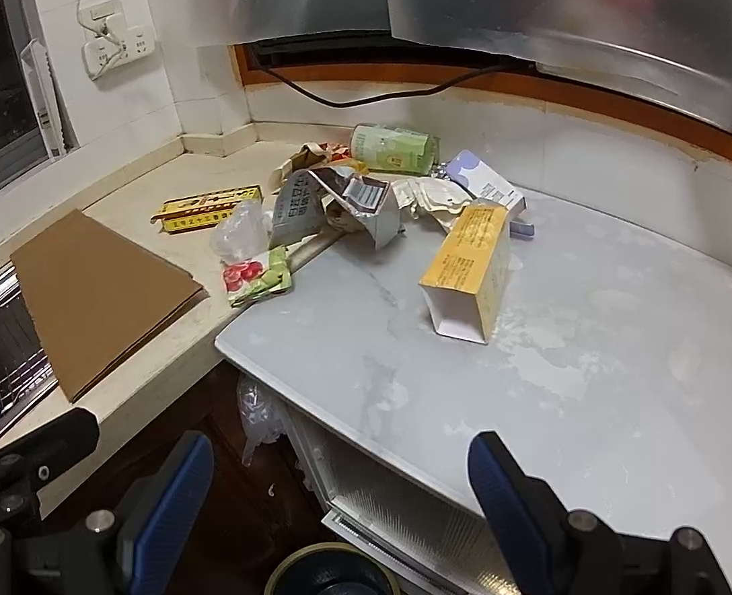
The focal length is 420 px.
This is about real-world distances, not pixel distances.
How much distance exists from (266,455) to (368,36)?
0.56m

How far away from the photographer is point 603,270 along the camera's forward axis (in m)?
0.34

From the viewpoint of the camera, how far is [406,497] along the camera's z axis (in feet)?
1.22

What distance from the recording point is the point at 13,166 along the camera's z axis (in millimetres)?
562

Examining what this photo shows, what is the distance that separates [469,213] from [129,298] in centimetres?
33.3

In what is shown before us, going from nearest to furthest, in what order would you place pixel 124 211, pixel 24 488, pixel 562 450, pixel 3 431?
pixel 24 488 < pixel 562 450 < pixel 3 431 < pixel 124 211

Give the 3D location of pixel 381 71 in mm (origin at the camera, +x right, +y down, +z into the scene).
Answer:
(24, -309, 503)

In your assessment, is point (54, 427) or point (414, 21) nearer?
point (54, 427)

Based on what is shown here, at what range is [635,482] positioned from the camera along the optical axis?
0.19m

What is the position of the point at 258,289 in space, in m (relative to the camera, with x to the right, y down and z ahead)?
(-0.091, -0.008, 0.342)

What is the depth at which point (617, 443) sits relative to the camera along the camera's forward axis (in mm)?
214

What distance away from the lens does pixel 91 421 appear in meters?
0.12

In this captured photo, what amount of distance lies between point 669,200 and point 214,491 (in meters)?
0.62

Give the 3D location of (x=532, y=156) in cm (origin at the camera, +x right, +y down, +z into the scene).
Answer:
(20.2, -17.1, 45.0)

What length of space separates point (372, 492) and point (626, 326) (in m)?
0.31

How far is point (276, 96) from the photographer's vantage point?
0.65 meters

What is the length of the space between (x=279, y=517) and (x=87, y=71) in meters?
0.85

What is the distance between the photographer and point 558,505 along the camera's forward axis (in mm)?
77

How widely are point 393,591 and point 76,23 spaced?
3.712 ft

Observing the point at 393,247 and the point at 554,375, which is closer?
the point at 554,375

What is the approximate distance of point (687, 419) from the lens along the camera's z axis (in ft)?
0.70

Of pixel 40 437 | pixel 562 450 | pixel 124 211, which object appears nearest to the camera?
pixel 40 437

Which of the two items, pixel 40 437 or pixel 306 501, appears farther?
pixel 306 501
